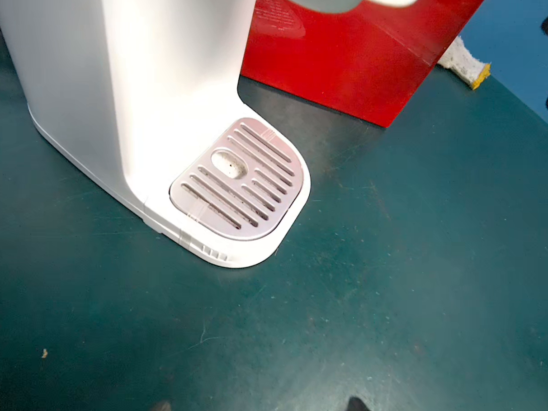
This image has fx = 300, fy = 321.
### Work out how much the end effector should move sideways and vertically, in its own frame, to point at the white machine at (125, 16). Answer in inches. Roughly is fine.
Move 2 inches left and 4 inches up.

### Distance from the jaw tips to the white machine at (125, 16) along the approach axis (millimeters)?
Close to 67 millimeters.

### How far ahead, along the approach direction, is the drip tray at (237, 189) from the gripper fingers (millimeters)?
Roughly 122 millimeters ahead of the tips.

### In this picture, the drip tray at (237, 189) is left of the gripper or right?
Left!

